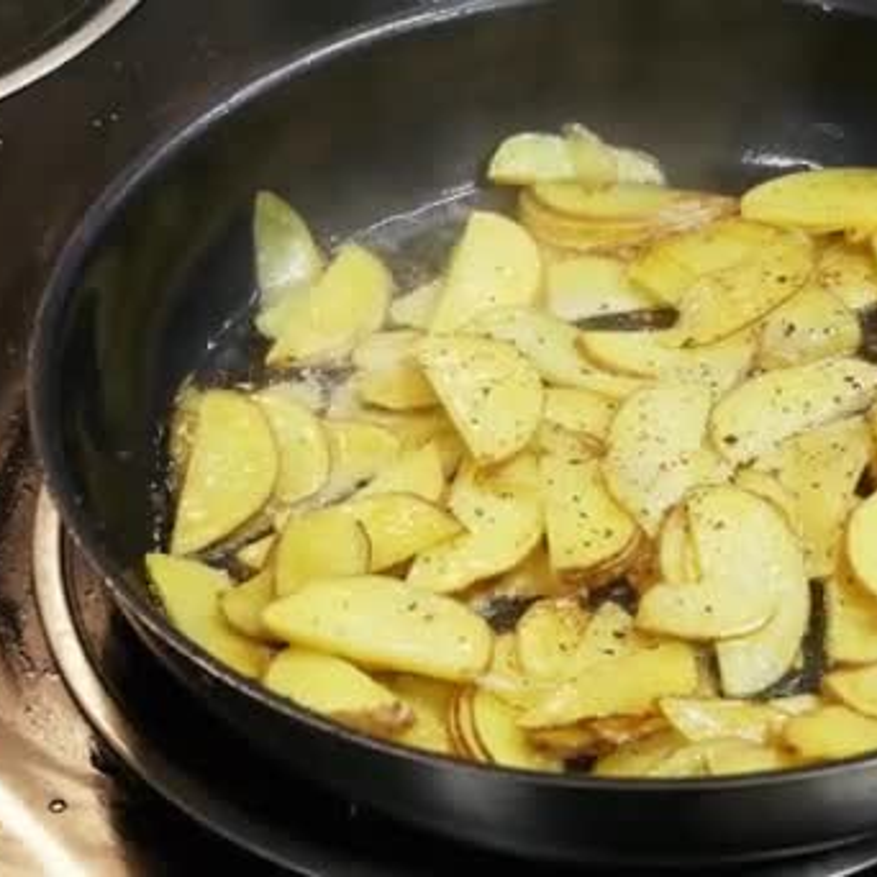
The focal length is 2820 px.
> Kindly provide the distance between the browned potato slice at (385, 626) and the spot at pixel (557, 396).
Approximately 10.9 centimeters.
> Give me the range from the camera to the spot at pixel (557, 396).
Approximately 72.1 centimeters.
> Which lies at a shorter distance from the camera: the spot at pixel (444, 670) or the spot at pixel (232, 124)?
The spot at pixel (444, 670).
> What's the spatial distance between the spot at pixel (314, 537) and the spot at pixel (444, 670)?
Approximately 5.1 centimeters.
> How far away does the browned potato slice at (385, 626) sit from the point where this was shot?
Approximately 63.4 centimeters.
